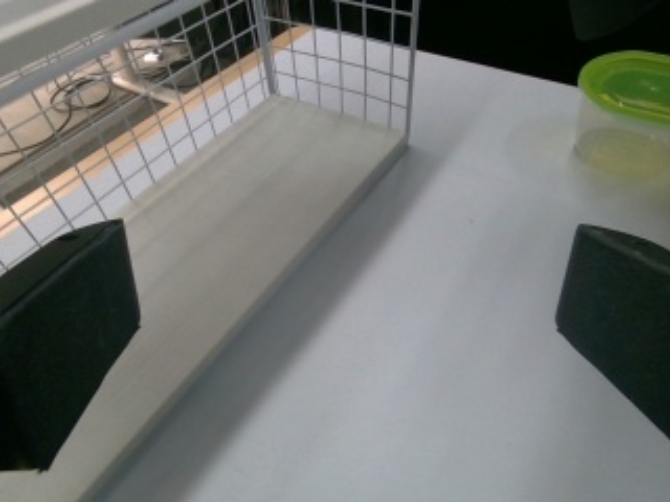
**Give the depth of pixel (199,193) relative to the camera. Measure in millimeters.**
The depth is 364 mm.

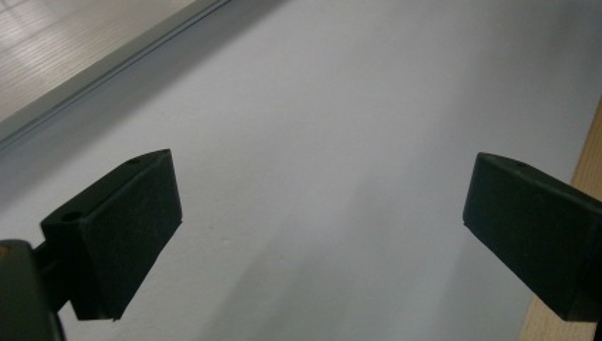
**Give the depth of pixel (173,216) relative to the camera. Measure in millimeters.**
The depth is 94 mm.

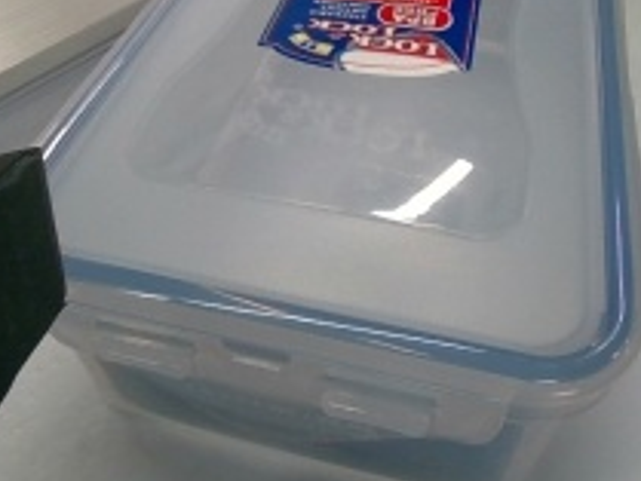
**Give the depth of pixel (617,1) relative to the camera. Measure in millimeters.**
The depth is 174 mm.

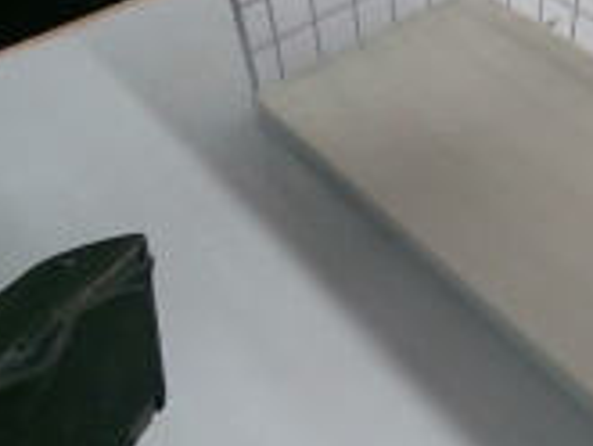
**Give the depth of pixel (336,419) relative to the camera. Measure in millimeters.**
The depth is 294 mm.

